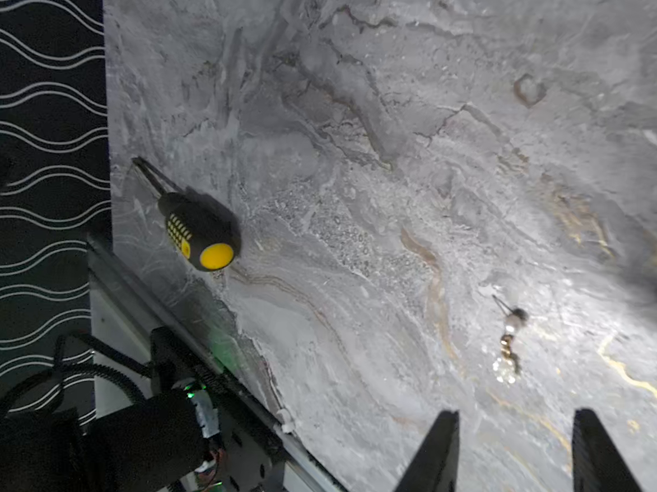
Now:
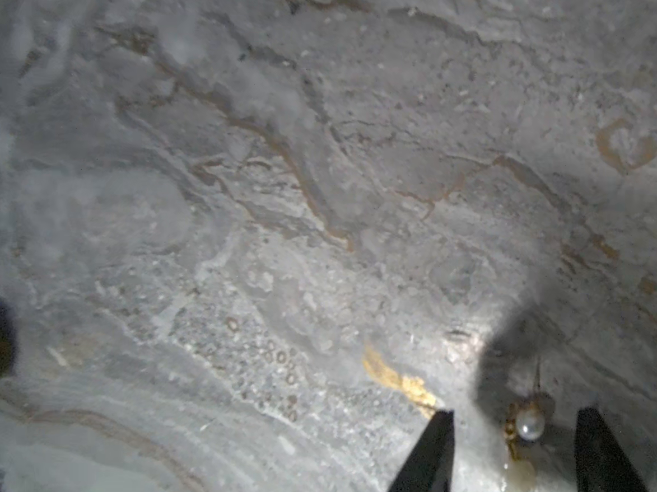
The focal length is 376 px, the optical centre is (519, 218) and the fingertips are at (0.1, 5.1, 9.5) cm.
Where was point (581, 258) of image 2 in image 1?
[508, 164]
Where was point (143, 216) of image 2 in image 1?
[295, 160]
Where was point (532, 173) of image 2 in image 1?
[481, 113]
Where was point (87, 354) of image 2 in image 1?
[272, 243]
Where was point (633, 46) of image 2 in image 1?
[531, 26]
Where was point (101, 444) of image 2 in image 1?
[279, 295]
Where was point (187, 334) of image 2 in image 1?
[316, 227]
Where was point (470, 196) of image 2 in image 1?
[450, 131]
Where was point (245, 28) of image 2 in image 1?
[339, 45]
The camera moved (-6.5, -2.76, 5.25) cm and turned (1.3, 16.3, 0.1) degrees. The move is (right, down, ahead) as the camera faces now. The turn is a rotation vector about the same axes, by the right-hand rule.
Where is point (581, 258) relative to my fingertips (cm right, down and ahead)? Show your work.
Same point in image 1: (508, 164)
Lens distortion: small
With the camera's turn undone = (508, 164) rotated by (-1.3, -16.3, -0.1) degrees = (397, 170)
Disparity in x = 397 − 581 = -184 px
Pixels from centre = 397 − 519 = -122 px
Depth = (focal length × move right − pixels from centre × move ahead) ÷ disparity = (376 × (-6.5) − (-122) × 5.25) ÷ (-184) = (-2444 − (-640.5)) ÷ (-184) = -1803.5 ÷ (-184) = 9.8 cm
Right of the camera = (x − centre x) × depth ÷ focal length = (581 − 519) × 9.8 ÷ 376 = 1.6 cm
Down from the camera = (y − centre y) × depth ÷ focal length = (258 − 218) × 9.8 ÷ 376 = 1.0 cm
From the fingertips = (right, down, depth) − fingertips = (1.6, 1.0, 9.8) − (0.1, 5.1, 9.5) = (1.5, -4.1, 0.3) cm
Between the fingers? no
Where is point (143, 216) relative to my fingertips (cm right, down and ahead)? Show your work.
Same point in image 1: (295, 160)
Lens distortion: small, but non-square pixels can throw off triangulation
Depth by eye ≈ 13.0 cm
Right of the camera = (x − centre x) × depth ÷ focal length = (143 − 519) × 13.0 ÷ 376 = -13.0 cm
Down from the camera = (y − centre y) × depth ÷ focal length = (216 − 218) × 13.0 ÷ 376 = -0.1 cm
From the fingertips = (right, down, depth) − fingertips = (-13.0, -0.1, 13.0) − (0.1, 5.1, 9.5) = (-13.1, -5.2, 3.5) cm
Between the fingers? no
